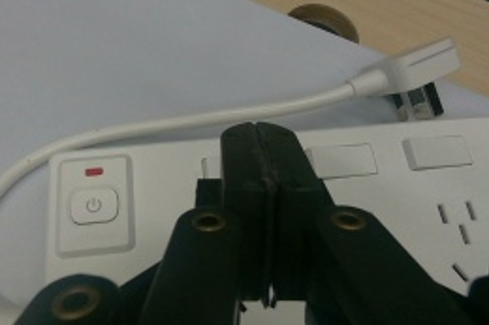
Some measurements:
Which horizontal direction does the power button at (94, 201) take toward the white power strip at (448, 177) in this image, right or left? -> right
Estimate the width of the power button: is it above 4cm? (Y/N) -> N
